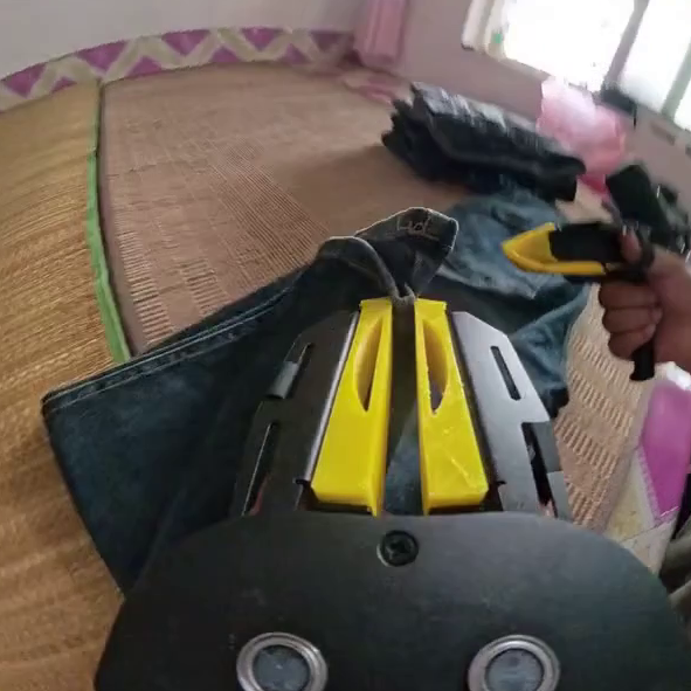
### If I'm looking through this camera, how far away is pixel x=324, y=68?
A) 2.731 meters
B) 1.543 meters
B) 1.543 meters

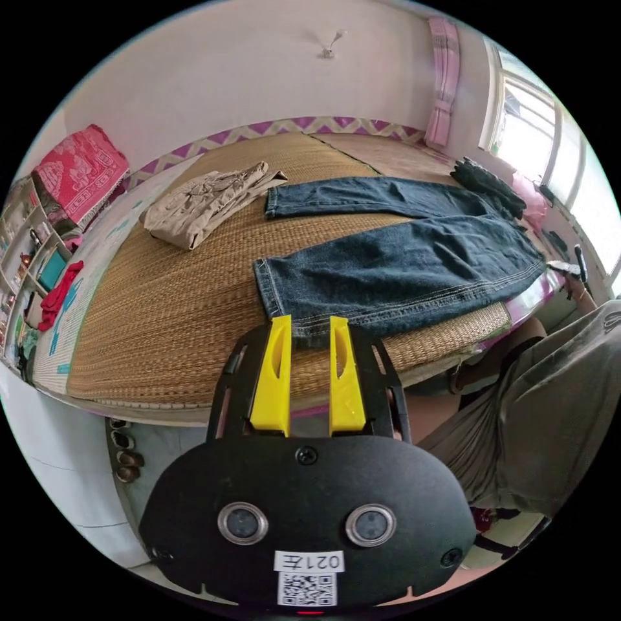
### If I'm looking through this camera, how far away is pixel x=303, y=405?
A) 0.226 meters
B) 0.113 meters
A) 0.226 meters

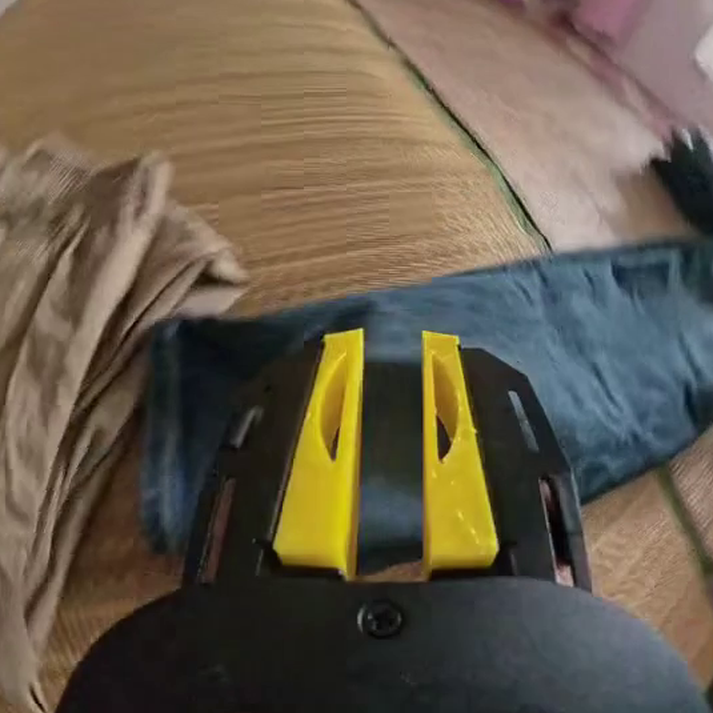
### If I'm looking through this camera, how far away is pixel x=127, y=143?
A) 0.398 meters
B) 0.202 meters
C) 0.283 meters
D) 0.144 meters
A) 0.398 meters

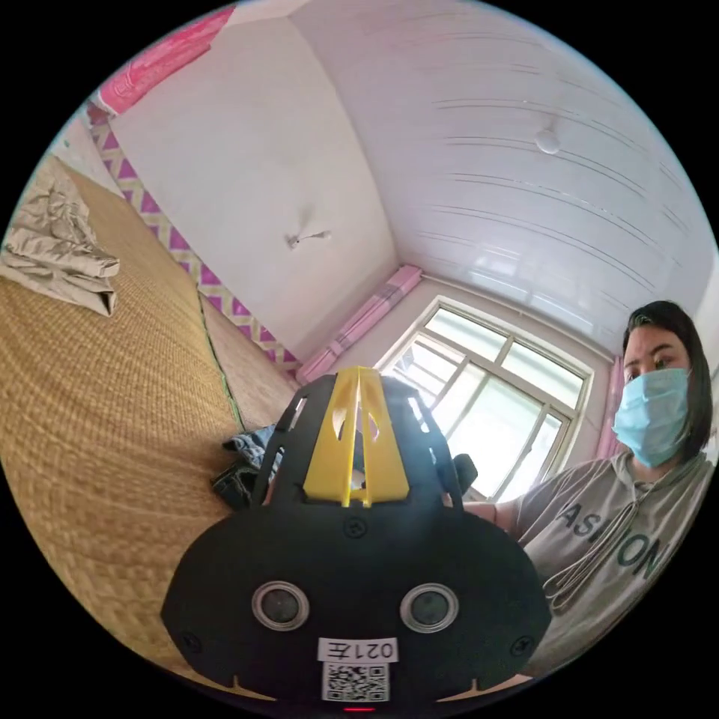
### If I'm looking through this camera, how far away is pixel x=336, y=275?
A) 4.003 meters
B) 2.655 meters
B) 2.655 meters

